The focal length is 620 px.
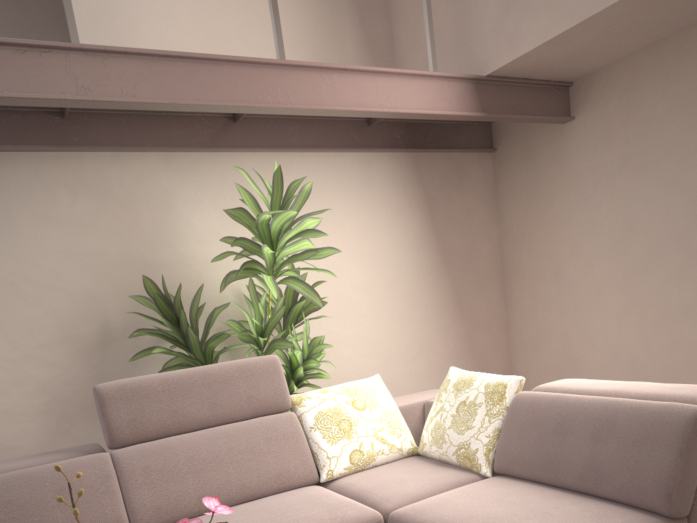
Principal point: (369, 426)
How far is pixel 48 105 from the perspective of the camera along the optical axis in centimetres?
240

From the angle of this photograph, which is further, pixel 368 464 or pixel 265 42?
pixel 265 42

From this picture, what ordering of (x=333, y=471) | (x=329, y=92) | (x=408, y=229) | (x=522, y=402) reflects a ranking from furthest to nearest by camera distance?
(x=408, y=229), (x=329, y=92), (x=333, y=471), (x=522, y=402)

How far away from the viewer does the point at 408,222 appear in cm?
407

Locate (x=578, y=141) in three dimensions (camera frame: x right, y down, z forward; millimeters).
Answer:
(1266, -1728, 3742)

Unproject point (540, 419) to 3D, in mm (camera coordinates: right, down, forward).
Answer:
(643, -27, 2314)

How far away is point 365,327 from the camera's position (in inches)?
157

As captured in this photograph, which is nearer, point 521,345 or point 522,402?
point 522,402

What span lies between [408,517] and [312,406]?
838mm

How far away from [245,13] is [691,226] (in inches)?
107

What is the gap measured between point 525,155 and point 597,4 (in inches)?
54.7

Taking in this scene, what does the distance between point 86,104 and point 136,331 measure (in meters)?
0.99

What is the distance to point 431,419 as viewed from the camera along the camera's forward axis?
111 inches

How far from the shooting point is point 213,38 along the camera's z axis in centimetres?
342

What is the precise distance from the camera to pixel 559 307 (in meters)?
4.14

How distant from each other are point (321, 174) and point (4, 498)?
2.57 meters

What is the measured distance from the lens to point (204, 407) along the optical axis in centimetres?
257

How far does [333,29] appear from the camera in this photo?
3.77 m

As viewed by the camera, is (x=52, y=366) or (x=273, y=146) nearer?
(x=52, y=366)

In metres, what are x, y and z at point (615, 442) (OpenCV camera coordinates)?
(0.80, 0.05, 2.02)

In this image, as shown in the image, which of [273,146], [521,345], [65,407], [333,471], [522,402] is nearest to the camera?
[522,402]

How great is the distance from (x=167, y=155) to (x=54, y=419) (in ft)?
4.92

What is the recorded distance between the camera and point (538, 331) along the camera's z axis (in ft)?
14.3
